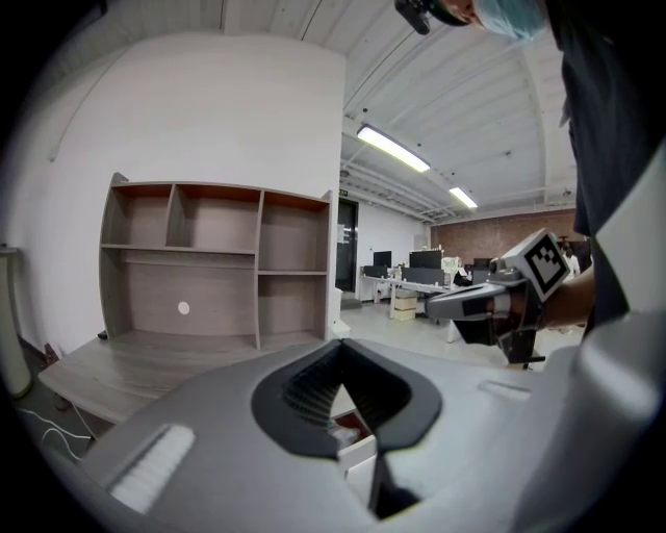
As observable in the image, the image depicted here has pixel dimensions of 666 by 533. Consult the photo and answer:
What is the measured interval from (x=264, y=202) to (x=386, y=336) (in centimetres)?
231.4

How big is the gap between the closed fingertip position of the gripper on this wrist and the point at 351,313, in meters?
3.296

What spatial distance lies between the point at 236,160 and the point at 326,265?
58.1 centimetres

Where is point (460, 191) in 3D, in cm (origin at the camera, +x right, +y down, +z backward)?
(240.7, -141.1, -238.5)

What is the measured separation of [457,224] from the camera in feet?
13.661

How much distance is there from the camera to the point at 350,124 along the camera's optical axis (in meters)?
1.604

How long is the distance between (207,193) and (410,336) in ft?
8.753

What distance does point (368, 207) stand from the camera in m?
4.046

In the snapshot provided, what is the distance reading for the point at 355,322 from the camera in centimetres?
274.9

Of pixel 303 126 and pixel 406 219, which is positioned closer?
pixel 303 126

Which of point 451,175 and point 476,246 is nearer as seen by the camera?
point 451,175

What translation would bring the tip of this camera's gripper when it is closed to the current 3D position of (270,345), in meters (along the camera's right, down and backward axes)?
(-0.243, 0.239, -0.397)

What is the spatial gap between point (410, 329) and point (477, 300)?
8.879ft

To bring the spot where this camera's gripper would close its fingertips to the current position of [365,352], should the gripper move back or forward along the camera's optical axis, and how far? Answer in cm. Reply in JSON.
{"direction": "back", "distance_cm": 2.8}

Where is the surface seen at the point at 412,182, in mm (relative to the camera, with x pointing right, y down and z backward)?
(1697, -1792, -3017)

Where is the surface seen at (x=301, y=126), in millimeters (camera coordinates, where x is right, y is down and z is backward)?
(-171, -697, -633)

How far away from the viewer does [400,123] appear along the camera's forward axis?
154.8cm

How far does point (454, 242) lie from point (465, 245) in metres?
0.401

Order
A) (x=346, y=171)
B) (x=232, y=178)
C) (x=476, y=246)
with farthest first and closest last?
(x=476, y=246), (x=346, y=171), (x=232, y=178)

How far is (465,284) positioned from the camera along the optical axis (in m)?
1.708

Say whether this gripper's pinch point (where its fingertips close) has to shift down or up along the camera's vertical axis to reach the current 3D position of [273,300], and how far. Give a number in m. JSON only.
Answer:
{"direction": "down", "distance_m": 0.094}

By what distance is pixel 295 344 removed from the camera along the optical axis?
0.536 meters

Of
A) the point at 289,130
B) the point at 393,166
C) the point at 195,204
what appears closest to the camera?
the point at 195,204

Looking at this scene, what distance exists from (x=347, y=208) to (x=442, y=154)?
95.16 inches

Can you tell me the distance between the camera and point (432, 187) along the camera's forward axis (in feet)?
10.085

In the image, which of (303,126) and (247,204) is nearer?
(247,204)

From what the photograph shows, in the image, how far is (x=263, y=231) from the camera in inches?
23.12
